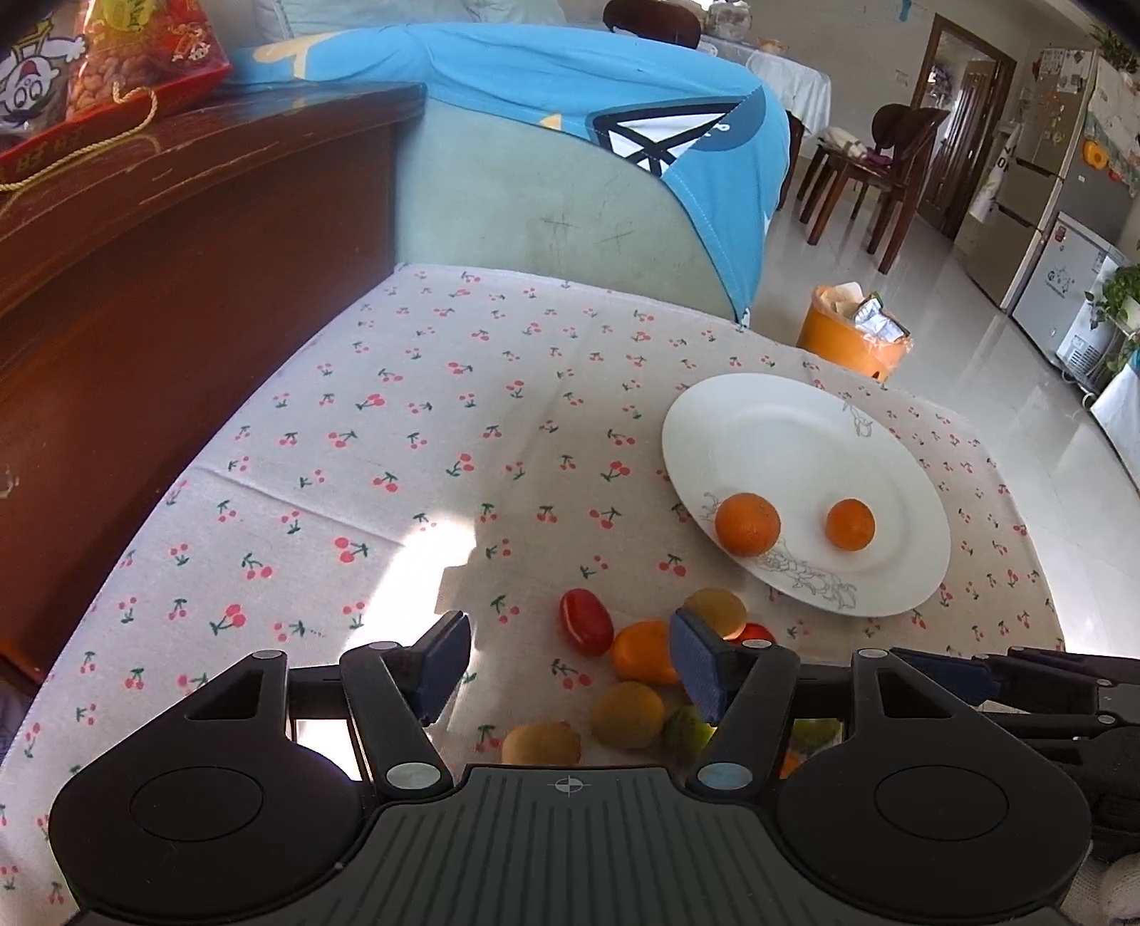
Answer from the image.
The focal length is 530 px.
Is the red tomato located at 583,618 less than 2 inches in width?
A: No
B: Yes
B
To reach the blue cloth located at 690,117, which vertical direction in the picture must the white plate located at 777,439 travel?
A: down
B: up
B
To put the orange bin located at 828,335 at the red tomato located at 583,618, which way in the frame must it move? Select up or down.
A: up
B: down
B
